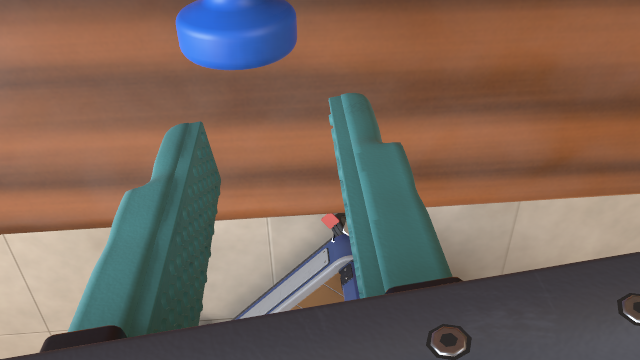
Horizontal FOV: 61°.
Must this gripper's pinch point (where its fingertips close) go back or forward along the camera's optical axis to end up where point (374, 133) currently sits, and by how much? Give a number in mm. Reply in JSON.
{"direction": "back", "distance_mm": 25}

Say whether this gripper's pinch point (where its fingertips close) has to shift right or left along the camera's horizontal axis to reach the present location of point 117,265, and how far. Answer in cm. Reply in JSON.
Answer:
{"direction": "left", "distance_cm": 2.4}

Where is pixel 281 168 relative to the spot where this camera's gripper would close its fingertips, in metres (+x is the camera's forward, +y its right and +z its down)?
(0.104, -0.005, 0.006)

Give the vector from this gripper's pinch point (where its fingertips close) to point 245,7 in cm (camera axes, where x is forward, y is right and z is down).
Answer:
(0.4, -0.8, -3.8)

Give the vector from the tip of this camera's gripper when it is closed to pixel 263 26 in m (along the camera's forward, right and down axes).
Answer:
(0.001, -0.003, -0.032)

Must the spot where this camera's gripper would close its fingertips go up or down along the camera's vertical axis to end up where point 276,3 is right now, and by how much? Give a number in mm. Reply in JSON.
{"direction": "up", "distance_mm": 41}

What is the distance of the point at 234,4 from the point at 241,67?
0.058 ft

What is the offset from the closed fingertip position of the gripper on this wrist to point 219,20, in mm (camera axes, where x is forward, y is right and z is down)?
(1, -15, -33)

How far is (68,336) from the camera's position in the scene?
0.08 m

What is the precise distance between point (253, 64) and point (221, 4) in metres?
0.02

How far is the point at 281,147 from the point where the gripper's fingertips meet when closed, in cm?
9.7

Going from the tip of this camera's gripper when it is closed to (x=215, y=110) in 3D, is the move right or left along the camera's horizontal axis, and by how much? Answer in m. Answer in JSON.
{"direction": "left", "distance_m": 0.032}

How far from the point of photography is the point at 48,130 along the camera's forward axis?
23.5 cm

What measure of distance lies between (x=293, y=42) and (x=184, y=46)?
32 mm

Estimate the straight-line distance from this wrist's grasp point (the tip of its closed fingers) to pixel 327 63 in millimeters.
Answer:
85

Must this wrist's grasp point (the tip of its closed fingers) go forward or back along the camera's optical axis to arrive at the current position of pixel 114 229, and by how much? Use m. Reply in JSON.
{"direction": "back", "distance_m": 0.041}

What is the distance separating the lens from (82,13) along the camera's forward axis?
20.7cm

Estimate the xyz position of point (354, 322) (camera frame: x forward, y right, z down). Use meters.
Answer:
(0.064, 0.004, 0.017)

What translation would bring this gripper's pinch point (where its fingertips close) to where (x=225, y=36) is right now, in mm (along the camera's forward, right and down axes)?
(-1, -13, -28)

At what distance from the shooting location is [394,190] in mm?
105
